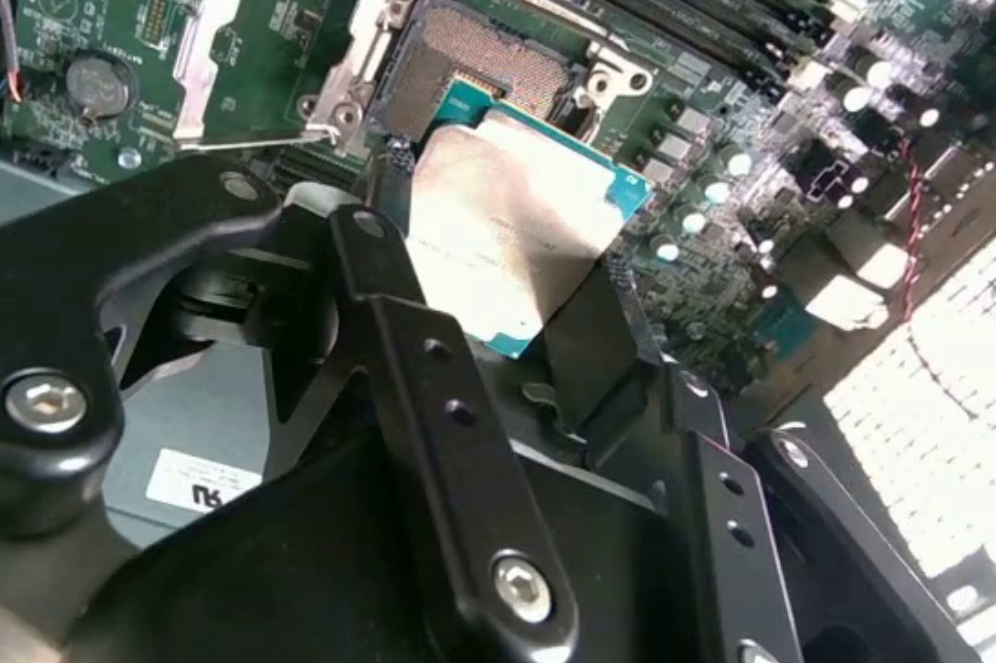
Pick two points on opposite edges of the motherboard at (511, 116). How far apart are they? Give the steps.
Actual size ≈ 32.8 cm
Edges: (6, 116), (980, 116)
Size in the image = 980 − 6 = 974 px
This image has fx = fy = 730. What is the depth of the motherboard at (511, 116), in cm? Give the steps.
Distance from the camera = focal length × actual size ÷ size in the image = 730 × 32.8 ÷ 974 = 24.6 cm
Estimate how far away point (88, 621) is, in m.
0.06
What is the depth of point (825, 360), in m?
0.27
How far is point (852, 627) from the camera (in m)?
0.10
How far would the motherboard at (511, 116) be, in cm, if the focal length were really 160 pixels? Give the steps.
Distance from the camera = focal length × actual size ÷ size in the image = 160 × 32.8 ÷ 974 = 5.4 cm
